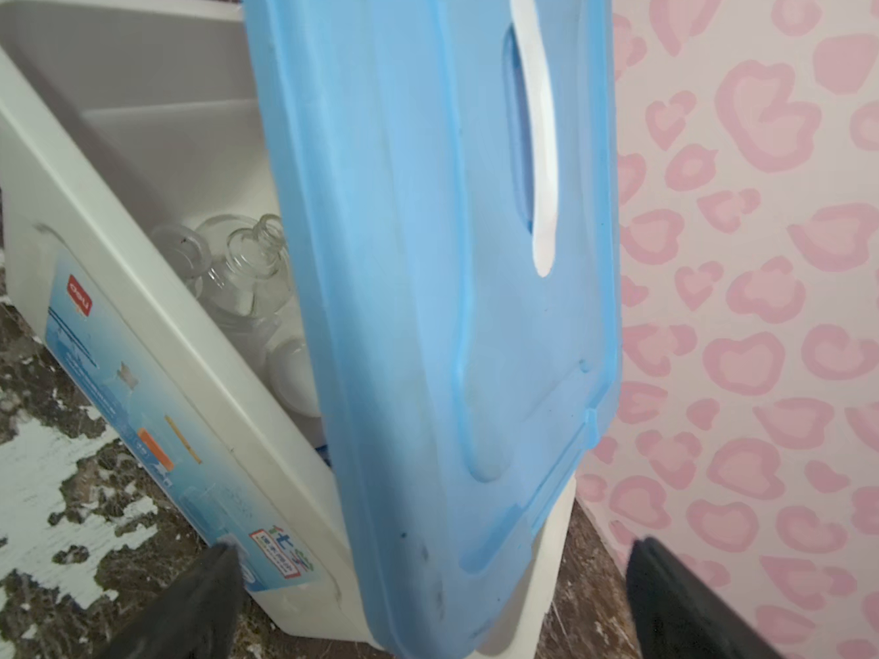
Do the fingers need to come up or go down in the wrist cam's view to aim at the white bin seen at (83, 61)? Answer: up
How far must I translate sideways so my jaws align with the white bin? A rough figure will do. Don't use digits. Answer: left by one hundred fifty-three millimetres
